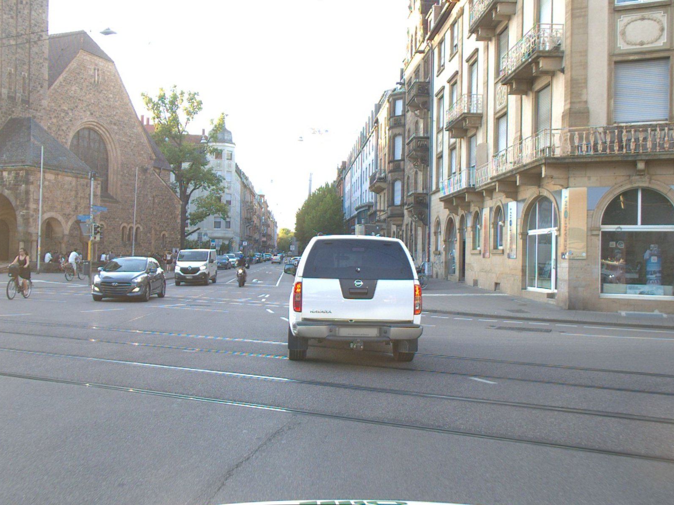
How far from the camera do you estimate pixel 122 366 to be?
366 inches

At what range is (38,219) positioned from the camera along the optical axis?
149 ft

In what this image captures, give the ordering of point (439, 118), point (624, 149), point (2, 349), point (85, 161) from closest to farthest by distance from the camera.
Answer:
point (2, 349) < point (624, 149) < point (439, 118) < point (85, 161)

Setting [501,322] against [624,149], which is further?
[624,149]

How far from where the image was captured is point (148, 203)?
2673 inches

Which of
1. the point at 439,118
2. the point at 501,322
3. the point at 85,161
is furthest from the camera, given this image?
the point at 85,161

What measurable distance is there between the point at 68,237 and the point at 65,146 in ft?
41.7

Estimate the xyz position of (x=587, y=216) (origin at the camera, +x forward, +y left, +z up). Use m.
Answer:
(22.14, -8.07, 1.09)

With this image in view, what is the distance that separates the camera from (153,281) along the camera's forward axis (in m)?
23.2

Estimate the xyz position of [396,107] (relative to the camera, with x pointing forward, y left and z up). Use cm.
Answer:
(5747, -498, 1171)

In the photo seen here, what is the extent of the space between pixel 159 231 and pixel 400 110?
97.0ft

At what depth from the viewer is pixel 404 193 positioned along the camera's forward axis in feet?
185

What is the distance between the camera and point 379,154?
7019 cm

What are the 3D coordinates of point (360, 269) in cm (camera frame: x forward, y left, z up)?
(884, -30, -22)

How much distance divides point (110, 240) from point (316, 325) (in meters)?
58.1

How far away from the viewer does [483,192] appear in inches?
1266

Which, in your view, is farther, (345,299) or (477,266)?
(477,266)

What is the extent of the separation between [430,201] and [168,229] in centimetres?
3709

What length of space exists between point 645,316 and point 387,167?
146 ft

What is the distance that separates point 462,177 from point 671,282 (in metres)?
16.4

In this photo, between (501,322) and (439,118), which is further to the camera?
(439,118)

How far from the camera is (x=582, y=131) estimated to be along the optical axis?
22.2 meters

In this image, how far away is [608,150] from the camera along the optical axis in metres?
21.5
